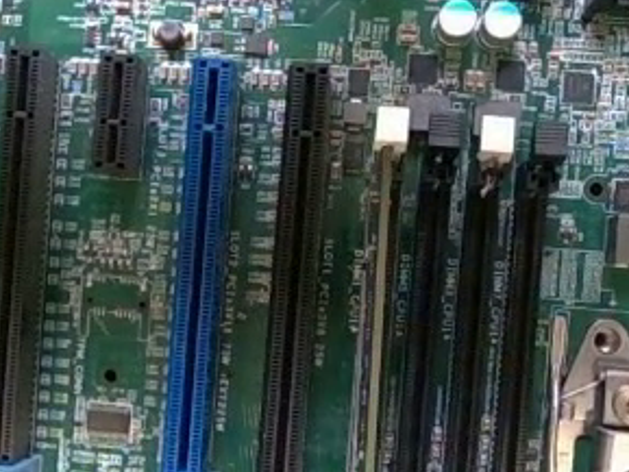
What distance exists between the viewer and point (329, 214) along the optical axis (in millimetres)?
187

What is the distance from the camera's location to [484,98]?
0.616 feet

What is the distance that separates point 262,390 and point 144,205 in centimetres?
4.8

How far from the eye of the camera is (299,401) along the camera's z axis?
7.12 inches

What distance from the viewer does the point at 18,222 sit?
0.19 metres

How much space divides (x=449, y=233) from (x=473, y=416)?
39mm

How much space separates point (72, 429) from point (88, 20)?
3.59 inches

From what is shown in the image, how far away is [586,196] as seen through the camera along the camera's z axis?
185 mm

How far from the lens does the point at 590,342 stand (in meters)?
0.18

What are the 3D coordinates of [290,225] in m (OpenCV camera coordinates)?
(-0.005, -0.002, 0.183)

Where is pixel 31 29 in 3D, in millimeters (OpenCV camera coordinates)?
(-63, -46, 193)

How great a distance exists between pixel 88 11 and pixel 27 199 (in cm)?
4.4

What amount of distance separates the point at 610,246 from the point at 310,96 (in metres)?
0.07

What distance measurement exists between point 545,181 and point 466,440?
0.06 m

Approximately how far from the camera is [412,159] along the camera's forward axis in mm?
184

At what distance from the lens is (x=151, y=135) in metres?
0.19

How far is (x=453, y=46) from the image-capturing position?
0.619ft

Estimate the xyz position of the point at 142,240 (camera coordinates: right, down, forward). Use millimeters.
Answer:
(-38, 1, 189)
